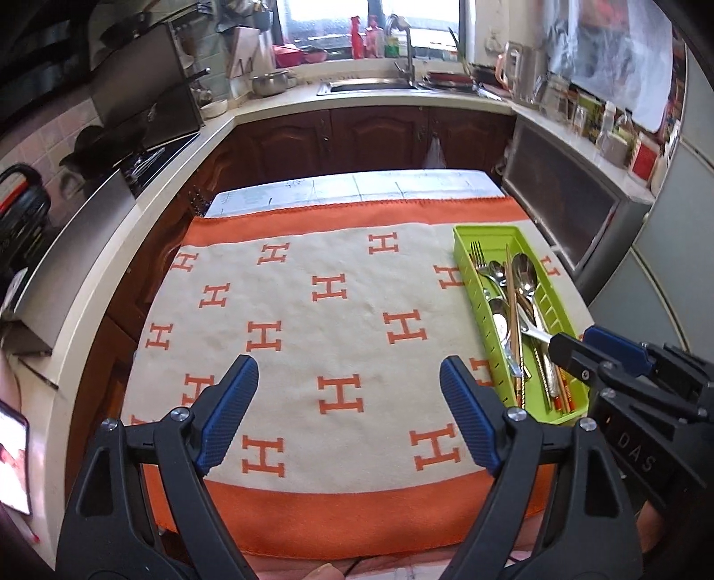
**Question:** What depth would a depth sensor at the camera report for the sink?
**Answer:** 1.000 meters

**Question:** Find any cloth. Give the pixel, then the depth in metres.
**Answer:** [313, 321], 0.334 meters

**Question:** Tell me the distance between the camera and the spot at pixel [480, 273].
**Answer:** 0.364 meters

